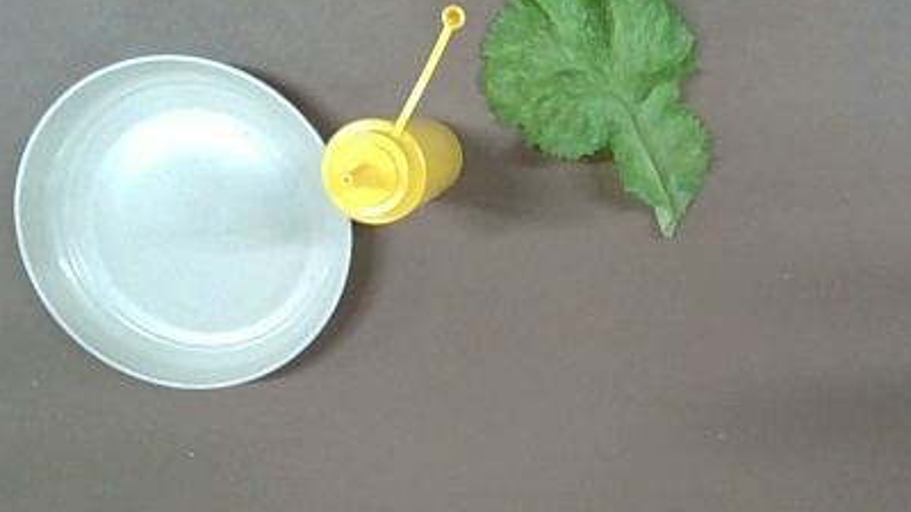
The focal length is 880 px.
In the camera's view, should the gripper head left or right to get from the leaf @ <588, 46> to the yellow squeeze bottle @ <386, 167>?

Left.

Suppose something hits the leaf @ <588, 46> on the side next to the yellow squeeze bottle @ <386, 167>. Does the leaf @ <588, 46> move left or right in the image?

Right.

